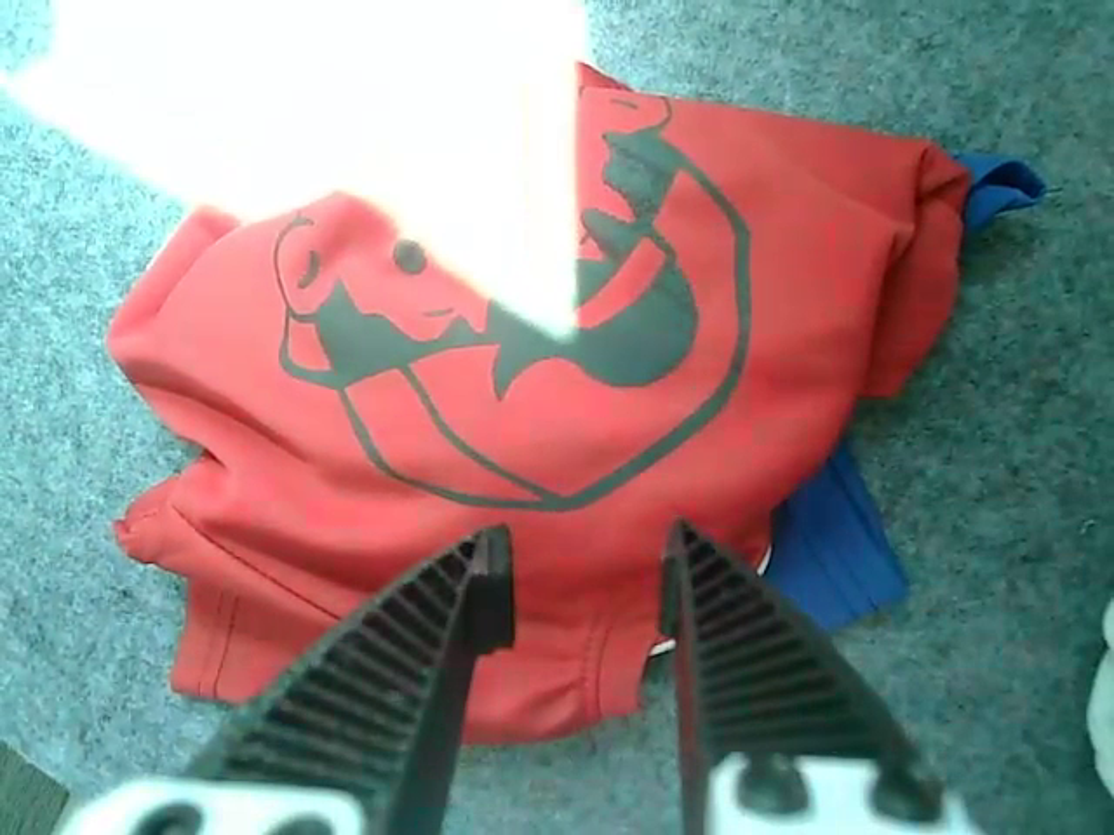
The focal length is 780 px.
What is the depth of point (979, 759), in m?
0.24
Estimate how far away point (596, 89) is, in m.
0.22
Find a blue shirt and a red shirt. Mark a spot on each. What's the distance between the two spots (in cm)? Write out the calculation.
Blue shirt: pixel (843, 557), depth ≈ 23.8 cm
Red shirt: pixel (521, 383), depth ≈ 20.7 cm
Offset in the image plane ≈ 10.9 cm
Depth offset = 23.8 - 20.7 = 3.1 cm
Straight-line distance = √(offset in the image plane² + depth offset²) = √(10.9² + 3.1²) = 11.3 cm
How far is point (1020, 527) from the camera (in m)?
0.24
